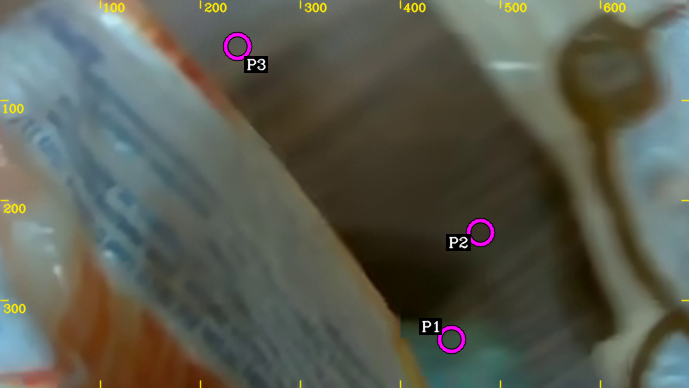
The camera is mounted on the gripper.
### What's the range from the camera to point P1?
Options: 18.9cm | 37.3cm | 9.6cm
18.9cm

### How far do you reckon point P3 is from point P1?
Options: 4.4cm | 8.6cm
8.6cm

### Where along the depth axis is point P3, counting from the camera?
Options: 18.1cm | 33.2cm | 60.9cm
18.1cm

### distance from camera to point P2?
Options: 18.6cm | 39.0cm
18.6cm

